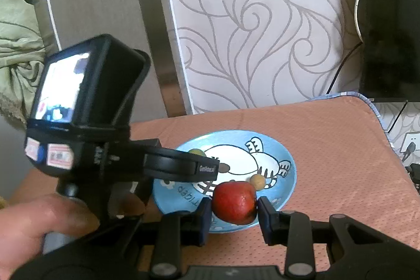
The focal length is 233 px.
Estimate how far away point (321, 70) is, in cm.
57.8
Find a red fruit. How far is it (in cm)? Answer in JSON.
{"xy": [235, 206], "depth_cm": 13.4}
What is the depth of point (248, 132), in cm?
39.9
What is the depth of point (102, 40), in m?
0.098
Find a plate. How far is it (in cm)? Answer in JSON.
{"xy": [284, 179], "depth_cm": 32.1}
